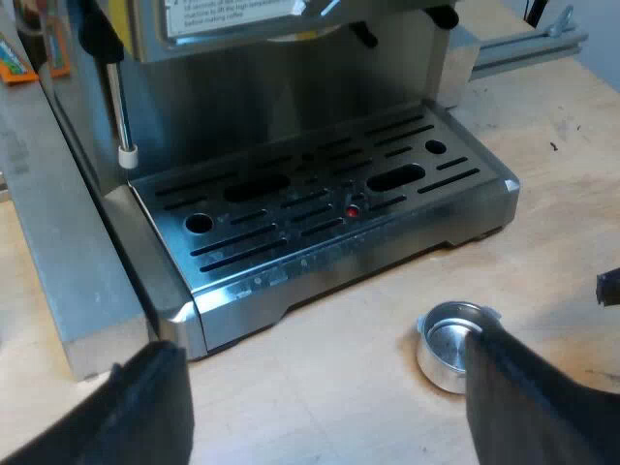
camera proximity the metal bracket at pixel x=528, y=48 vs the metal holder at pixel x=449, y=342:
metal holder
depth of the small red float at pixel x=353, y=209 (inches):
18.0
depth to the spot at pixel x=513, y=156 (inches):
24.1
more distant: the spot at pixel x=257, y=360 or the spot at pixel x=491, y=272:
spot at pixel x=491, y=272
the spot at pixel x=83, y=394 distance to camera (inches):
15.3
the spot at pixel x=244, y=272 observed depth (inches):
15.7
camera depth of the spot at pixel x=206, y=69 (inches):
16.0
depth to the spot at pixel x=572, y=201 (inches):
22.8
